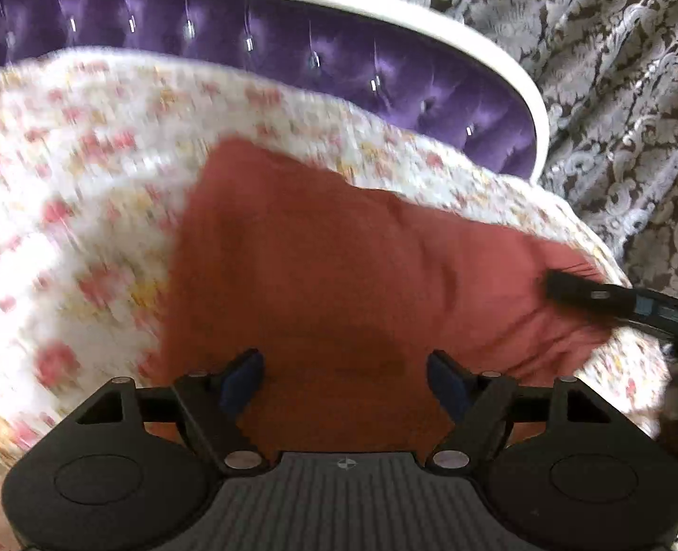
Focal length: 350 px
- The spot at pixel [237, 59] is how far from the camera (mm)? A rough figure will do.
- Somewhere near 427 mm.
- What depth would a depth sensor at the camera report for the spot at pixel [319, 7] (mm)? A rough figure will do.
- The camera is 402 mm from the spot at pixel [319, 7].
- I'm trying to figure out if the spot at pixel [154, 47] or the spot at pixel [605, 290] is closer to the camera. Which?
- The spot at pixel [605, 290] is the nearer one.
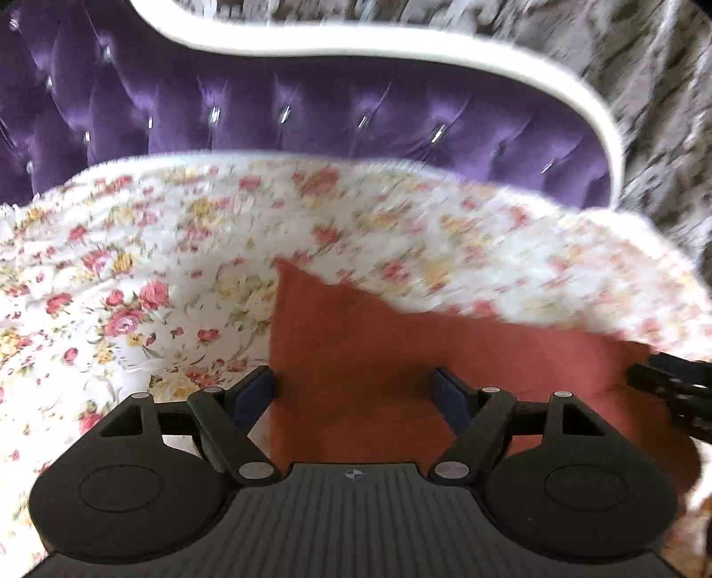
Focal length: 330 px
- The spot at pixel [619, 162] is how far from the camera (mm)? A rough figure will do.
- Somewhere near 438 mm.
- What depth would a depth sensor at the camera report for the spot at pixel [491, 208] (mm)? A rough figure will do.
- The camera is 373 mm from the spot at pixel [491, 208].
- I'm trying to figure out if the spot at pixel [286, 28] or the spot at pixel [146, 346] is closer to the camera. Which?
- The spot at pixel [146, 346] is the nearer one.
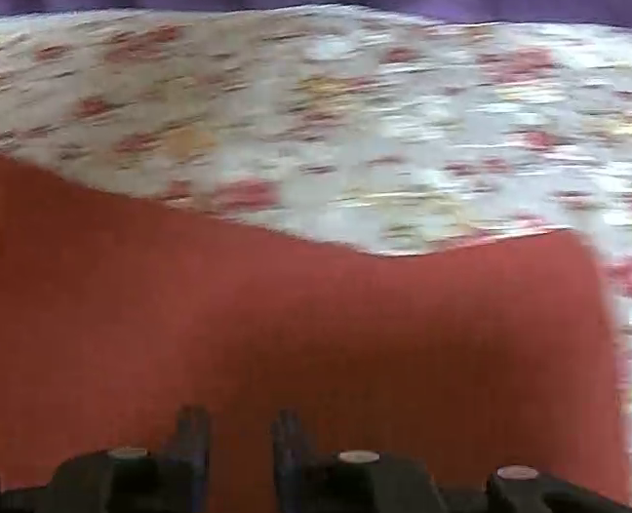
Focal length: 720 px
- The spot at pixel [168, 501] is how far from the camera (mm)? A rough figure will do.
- Somewhere near 88 mm.
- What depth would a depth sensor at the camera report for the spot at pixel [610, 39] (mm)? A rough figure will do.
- The camera is 434 mm from the spot at pixel [610, 39].
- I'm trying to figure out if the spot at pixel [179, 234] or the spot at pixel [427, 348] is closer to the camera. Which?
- The spot at pixel [427, 348] is the nearer one.
